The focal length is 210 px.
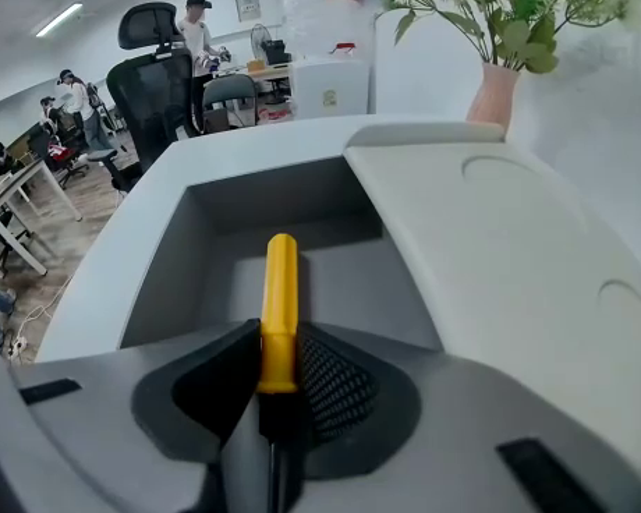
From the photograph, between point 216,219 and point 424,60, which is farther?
point 424,60

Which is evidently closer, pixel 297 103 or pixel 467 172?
pixel 467 172

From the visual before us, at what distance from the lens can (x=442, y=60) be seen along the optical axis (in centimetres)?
33.2

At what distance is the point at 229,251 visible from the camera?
6.04 inches

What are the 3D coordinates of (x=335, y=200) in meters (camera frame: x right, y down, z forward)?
(0.012, -0.042, 0.157)

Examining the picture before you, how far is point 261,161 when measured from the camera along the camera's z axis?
10.14 inches

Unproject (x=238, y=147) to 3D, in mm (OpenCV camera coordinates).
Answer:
(-127, -175, 293)

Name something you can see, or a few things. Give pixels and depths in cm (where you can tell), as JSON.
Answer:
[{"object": "flat lid", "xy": [527, 276]}, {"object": "screwdriver", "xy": [279, 292], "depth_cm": 11.7}]

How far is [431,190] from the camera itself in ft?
0.31

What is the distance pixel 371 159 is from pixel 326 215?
2.52 inches

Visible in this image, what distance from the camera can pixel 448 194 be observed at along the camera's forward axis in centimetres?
9.3

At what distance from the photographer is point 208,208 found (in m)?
0.14

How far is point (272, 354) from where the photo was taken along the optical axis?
0.350 ft

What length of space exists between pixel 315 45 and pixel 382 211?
89.5 cm

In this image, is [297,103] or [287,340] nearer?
[287,340]

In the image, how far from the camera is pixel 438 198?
0.09 m

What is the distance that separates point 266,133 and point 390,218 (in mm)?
338

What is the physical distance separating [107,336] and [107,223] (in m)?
0.17
